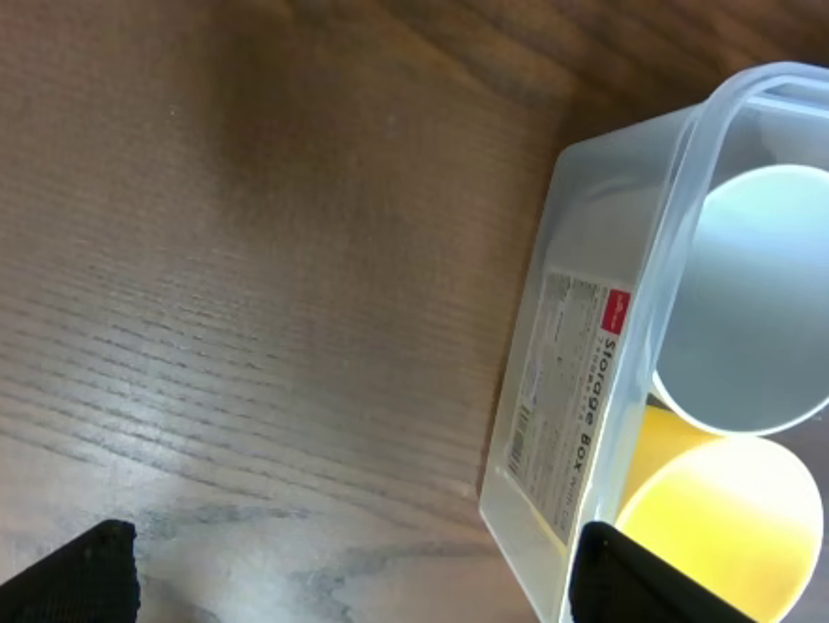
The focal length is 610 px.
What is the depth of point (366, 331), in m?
0.24
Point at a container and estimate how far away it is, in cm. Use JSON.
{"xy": [794, 113], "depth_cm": 15.4}
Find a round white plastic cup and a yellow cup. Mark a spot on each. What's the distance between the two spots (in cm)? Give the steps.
Round white plastic cup: at (773, 325), depth ~ 20.2 cm
Yellow cup: at (723, 509), depth ~ 20.0 cm
Offset in the image plane ~ 6.4 cm
Depth offset = 20.2 - 20.0 = 0.2 cm
Straight-line distance = sqrt(offset in the image plane**2 + depth offset**2) = sqrt(6.4**2 + 0.2**2) = 6.4 cm
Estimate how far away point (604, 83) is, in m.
0.24
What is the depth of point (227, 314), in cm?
23.4
